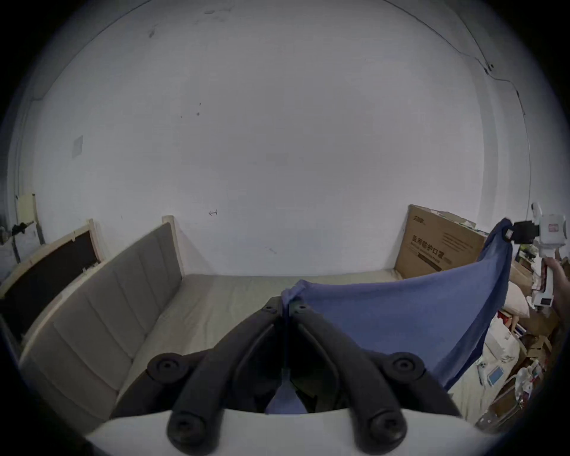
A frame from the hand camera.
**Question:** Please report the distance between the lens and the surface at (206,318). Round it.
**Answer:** ~65 centimetres.

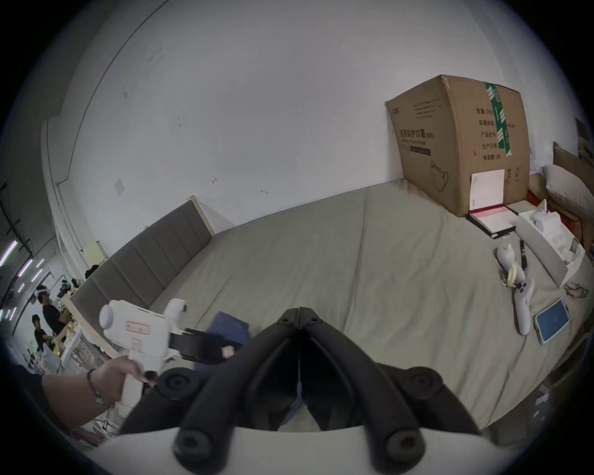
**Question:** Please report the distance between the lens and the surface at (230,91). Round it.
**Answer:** ~83 centimetres.

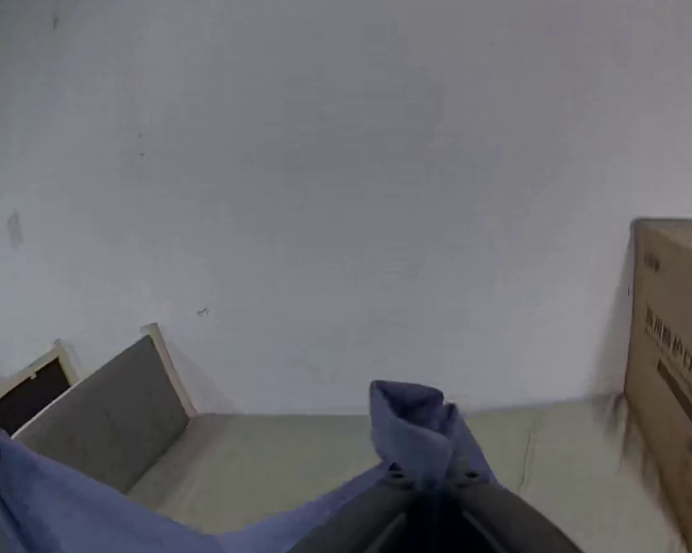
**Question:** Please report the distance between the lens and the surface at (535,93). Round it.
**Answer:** ~67 centimetres.

